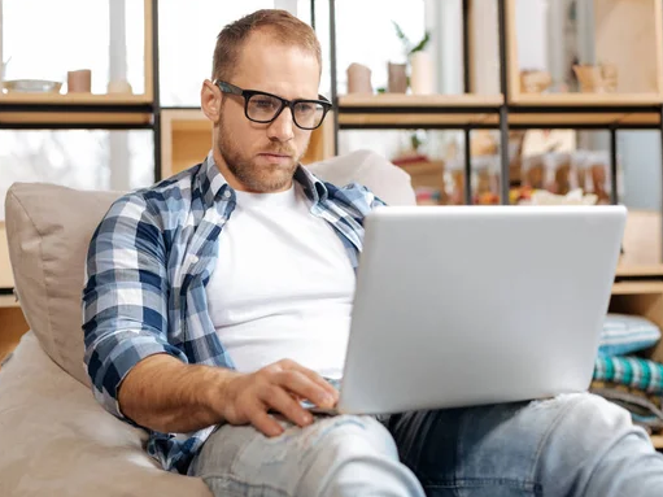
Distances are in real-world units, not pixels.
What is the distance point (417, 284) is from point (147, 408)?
0.41 m

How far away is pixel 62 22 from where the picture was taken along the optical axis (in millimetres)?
3376

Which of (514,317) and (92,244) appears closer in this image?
(514,317)

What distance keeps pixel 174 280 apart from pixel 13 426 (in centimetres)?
28

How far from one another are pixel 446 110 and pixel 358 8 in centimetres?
97

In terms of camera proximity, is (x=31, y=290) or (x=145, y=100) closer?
(x=31, y=290)

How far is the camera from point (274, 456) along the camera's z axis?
0.92m

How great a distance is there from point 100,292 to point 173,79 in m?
2.40

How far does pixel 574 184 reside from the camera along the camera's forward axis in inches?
128

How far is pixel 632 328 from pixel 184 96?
184 centimetres

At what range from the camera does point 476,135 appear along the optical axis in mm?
4065

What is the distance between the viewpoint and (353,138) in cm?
446

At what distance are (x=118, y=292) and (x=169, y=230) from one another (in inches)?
6.7

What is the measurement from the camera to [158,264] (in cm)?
132

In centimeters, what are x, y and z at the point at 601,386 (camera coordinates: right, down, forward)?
(74, 38, 263)

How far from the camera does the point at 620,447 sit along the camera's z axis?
962 mm

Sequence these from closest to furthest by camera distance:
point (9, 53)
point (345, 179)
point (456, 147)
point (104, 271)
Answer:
point (104, 271) → point (345, 179) → point (9, 53) → point (456, 147)

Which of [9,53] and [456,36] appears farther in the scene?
[456,36]

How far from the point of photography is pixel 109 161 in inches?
184

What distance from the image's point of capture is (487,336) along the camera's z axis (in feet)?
3.12

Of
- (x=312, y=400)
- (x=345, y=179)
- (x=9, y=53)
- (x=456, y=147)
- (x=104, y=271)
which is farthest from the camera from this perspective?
(x=456, y=147)

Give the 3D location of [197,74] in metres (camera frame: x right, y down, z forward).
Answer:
(-0.48, -0.62, 3.41)

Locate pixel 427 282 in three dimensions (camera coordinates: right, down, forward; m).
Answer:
(0.09, 0.03, 0.89)
